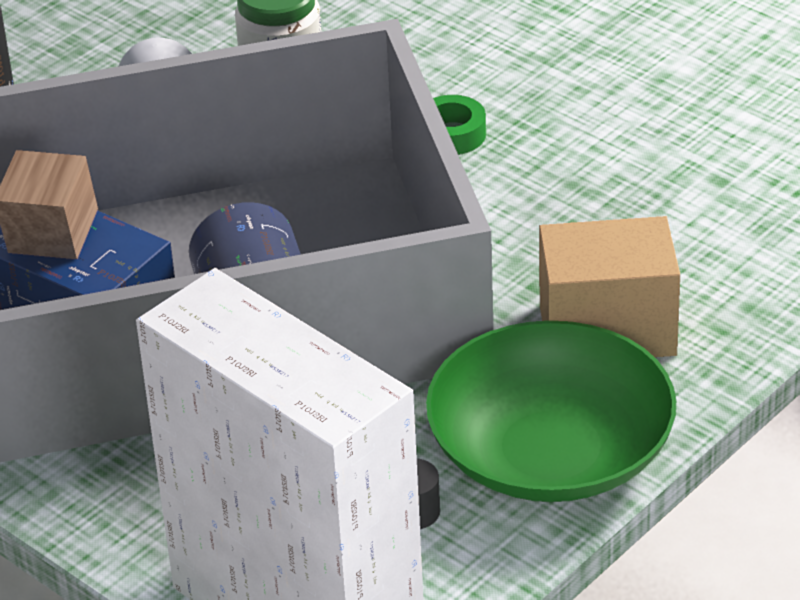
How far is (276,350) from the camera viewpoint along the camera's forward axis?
1.471 meters

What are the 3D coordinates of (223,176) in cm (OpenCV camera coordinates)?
(-13.2, -9.3, 194.5)

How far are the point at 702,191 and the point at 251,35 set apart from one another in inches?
14.19

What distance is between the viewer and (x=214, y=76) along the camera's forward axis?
74.27 inches

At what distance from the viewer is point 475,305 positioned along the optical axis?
175.1 centimetres

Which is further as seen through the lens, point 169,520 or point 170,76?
point 170,76

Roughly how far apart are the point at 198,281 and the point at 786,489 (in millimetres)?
1283

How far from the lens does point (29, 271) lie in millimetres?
1783

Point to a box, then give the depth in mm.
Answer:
[613, 279], 1743 mm

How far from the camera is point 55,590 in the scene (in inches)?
66.13

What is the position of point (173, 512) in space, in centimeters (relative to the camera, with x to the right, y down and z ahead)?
(-13.9, 13.0, 158.8)

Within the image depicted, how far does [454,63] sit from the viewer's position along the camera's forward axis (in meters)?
2.069

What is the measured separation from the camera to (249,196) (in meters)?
1.943

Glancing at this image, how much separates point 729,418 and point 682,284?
0.143 m

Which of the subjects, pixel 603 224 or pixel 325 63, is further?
pixel 325 63

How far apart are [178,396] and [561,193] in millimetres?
514

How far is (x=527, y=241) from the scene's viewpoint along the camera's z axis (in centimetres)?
189.4
